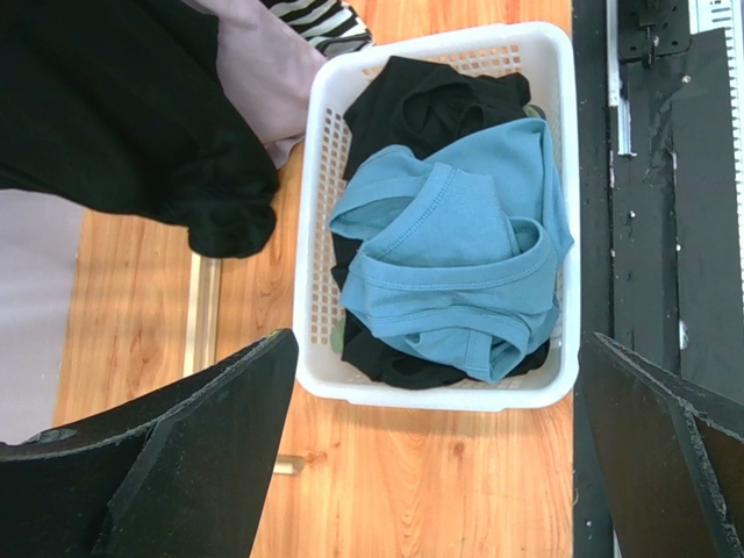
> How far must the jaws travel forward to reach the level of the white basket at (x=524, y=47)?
The white basket at (x=524, y=47) is 0.393 m ahead.
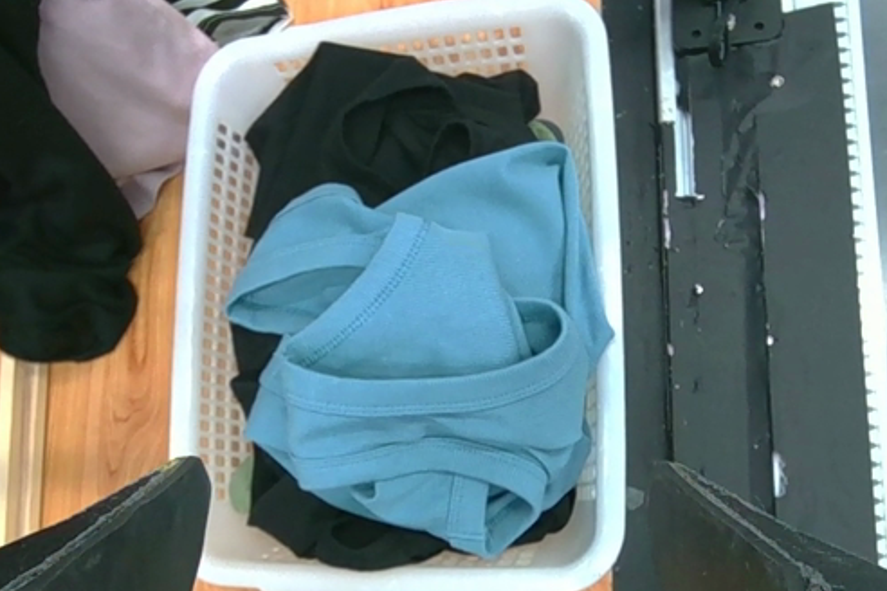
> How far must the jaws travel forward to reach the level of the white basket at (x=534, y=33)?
The white basket at (x=534, y=33) is 0.385 m ahead.
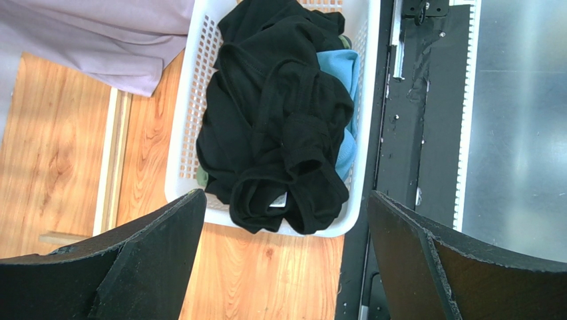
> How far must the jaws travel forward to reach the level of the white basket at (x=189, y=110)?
The white basket at (x=189, y=110) is 0.246 m ahead.
